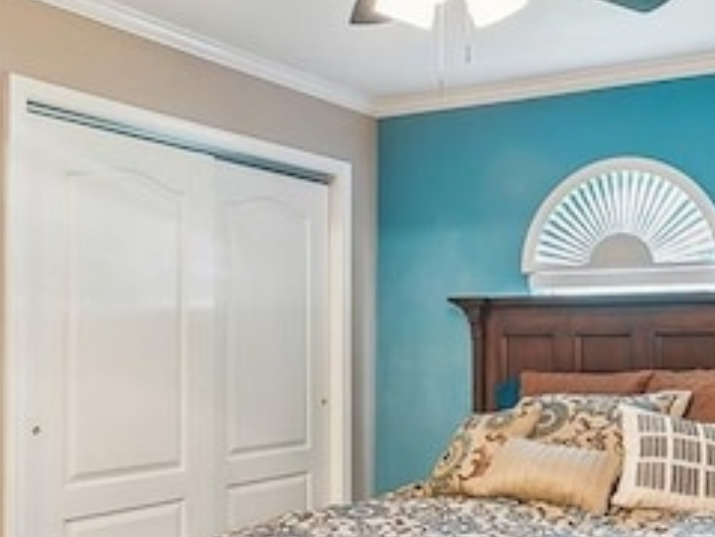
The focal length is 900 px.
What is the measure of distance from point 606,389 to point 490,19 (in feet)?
5.77

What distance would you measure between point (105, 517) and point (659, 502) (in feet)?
6.38

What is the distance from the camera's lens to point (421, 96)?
4401mm

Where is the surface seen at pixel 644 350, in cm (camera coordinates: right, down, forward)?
(118, 33, 353)

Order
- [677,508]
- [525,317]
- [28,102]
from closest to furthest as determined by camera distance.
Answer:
[677,508], [28,102], [525,317]

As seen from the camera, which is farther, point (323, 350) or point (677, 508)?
point (323, 350)

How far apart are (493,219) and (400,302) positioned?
0.64 metres

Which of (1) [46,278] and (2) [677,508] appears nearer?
(2) [677,508]

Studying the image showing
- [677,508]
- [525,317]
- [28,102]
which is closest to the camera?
[677,508]

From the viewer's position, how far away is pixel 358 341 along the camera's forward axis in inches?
175

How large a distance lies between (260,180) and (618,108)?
5.10 ft

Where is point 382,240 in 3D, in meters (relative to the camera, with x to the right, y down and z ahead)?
(0.15, -0.13, 4.55)

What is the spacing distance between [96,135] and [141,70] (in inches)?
12.6

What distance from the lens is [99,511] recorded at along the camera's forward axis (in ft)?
11.1

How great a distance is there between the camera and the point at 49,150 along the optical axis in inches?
131

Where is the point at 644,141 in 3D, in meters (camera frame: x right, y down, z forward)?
(1.22, -0.54, 3.70)

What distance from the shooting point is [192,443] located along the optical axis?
3719 millimetres

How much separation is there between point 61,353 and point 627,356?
206cm

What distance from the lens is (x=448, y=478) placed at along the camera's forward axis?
10.0ft

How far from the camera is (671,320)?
3472mm

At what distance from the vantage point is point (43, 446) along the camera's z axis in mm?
3237

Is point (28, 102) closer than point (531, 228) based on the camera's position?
Yes

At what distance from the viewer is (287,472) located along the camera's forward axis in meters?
4.11
